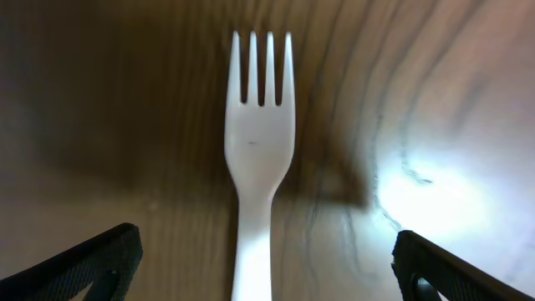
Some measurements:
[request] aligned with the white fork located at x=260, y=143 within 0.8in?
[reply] No
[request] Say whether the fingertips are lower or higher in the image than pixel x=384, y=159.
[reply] Lower
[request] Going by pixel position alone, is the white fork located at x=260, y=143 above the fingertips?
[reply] Yes
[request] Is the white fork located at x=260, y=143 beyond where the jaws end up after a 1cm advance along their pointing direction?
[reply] Yes
